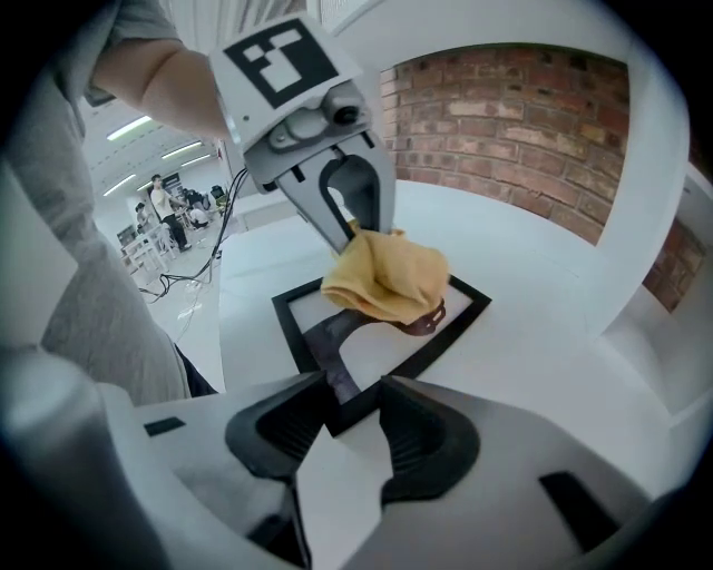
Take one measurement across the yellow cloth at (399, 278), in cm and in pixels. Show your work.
Actual size ≈ 8.0 cm
Endpoints: (339, 258), (443, 293)
Size in pixels = sqrt((443 - 339)^2 + (293 - 258)^2) = 110 px
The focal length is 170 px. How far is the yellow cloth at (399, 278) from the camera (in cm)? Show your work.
Depth = focal length * actual size / size in pixels = 170 * 8.0 / 110 = 12.4 cm
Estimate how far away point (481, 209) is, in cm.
35.4
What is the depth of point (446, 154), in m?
0.411
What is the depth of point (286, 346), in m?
0.145
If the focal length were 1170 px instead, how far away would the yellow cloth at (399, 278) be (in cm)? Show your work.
Depth = focal length * actual size / size in pixels = 1170 * 8.0 / 110 = 85.1 cm
